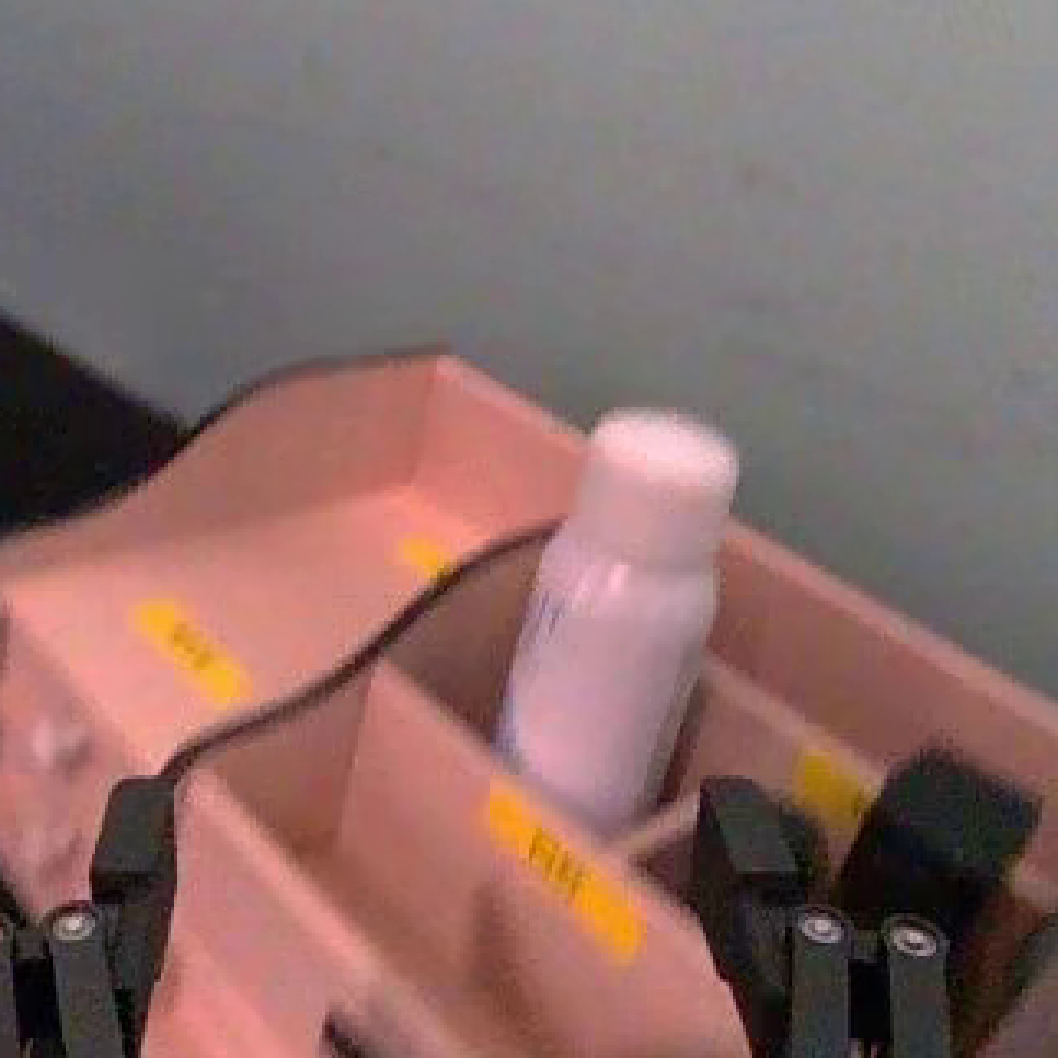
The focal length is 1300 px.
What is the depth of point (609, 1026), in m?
0.295
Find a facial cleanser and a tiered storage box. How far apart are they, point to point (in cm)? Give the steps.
Facial cleanser: pixel (619, 619), depth ≈ 29.7 cm
Tiered storage box: pixel (317, 770), depth ≈ 35.1 cm
Difference across the image ≈ 8.7 cm
Depth difference = 35.1 - 29.7 = 5.4 cm
Total distance = sqrt(difference across the image^2 + depth difference^2) = sqrt(8.7^2 + 5.4^2) = 10.2 cm
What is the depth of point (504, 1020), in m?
0.322
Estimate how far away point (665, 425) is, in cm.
30.4
